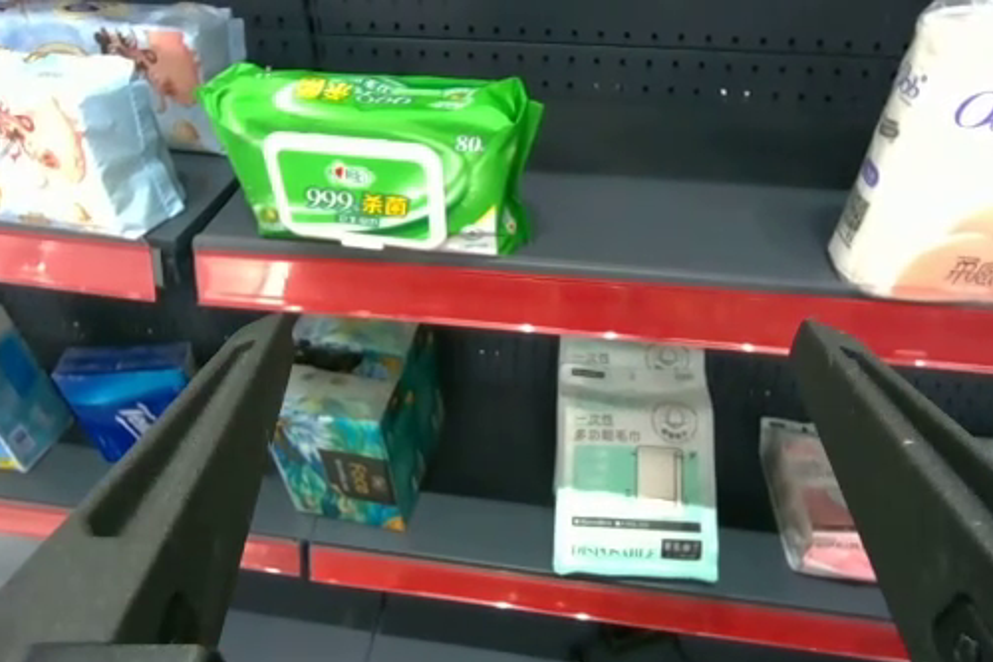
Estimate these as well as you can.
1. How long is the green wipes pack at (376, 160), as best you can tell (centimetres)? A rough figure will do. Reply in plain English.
Somewhere around 18 centimetres.
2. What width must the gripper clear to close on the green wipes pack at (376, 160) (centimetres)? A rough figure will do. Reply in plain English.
10 centimetres
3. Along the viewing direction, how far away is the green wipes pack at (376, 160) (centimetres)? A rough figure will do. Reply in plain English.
Around 39 centimetres.
